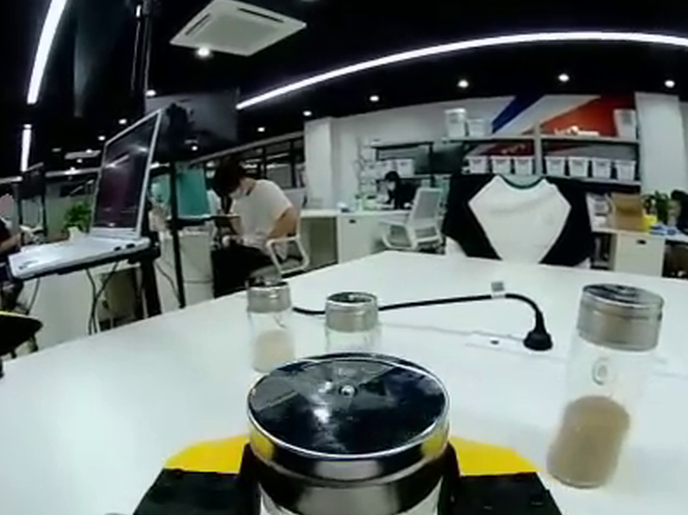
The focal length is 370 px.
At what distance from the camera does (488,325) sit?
460 mm

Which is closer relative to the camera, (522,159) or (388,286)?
(388,286)

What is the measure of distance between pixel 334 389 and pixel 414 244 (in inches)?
124.49

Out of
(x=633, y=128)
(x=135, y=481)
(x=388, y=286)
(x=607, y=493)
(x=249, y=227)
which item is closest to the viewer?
(x=607, y=493)

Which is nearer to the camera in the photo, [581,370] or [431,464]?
[431,464]

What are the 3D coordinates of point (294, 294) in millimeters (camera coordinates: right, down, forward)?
(-91, 68, 670)

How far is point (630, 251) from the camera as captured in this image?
191.3 centimetres

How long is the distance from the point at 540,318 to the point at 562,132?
16.261ft

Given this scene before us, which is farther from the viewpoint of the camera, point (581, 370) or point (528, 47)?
point (528, 47)

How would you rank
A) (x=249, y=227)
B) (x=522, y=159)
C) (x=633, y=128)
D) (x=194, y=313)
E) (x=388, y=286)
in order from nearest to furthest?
(x=194, y=313) → (x=388, y=286) → (x=249, y=227) → (x=633, y=128) → (x=522, y=159)

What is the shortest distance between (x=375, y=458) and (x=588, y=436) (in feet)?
0.58

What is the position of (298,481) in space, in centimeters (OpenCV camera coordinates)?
(-1.1, 5.2, 7.3)

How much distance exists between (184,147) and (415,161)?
8.751ft

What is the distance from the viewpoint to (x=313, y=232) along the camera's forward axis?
12.498 feet

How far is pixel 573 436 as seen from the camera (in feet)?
0.55

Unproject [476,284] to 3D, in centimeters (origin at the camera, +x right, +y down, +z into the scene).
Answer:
(26.9, 5.3, 70.8)

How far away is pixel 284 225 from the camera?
227.5 cm

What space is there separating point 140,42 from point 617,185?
481.3cm

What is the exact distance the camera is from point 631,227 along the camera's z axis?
197.9 cm

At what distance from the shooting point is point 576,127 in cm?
397.0

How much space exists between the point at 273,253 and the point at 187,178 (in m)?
0.76

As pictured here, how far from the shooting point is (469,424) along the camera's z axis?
25.1 cm

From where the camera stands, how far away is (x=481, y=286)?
0.69m
